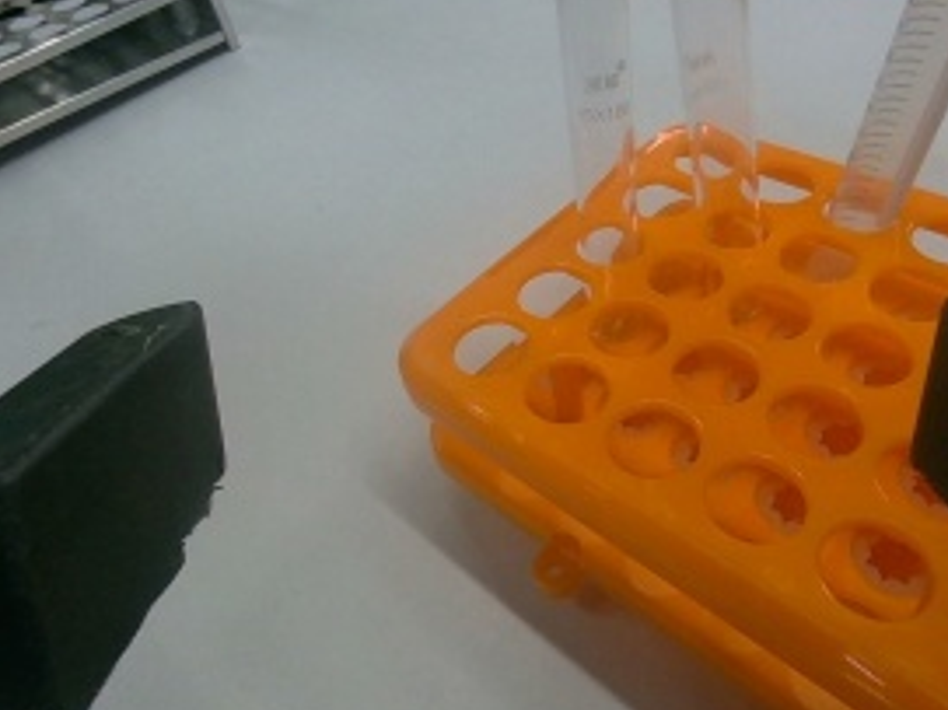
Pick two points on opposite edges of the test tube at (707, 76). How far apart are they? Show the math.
True size ≈ 1.4 cm
Opposite edges: (683, 77), (750, 75)
Apparent size = √((750 - 683)² + (77 - 75)²) = 67 px
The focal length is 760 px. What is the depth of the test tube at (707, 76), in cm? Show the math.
Distance = focal length · true size / apparent size = 760 · 1.4 / 67 = 15.9 cm
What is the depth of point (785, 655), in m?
0.13
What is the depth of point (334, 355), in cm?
25.0
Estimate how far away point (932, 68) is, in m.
0.16
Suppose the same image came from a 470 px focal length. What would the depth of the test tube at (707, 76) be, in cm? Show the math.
Distance = focal length · true size / apparent size = 470 · 1.4 / 67 = 9.8 cm
